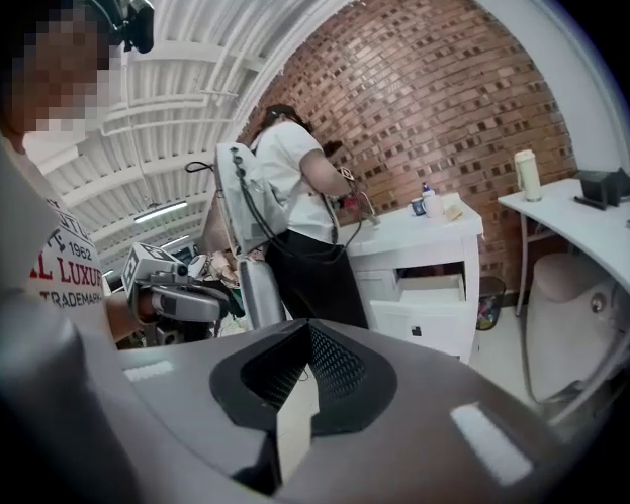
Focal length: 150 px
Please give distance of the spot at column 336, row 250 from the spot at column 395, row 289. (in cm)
33.2 cm
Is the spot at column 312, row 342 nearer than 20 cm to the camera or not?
yes
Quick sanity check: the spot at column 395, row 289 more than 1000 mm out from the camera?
no
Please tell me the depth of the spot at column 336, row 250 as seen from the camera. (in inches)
23.6 in
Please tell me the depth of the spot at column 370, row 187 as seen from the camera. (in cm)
93.5 cm
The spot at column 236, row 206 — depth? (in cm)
43.6 cm
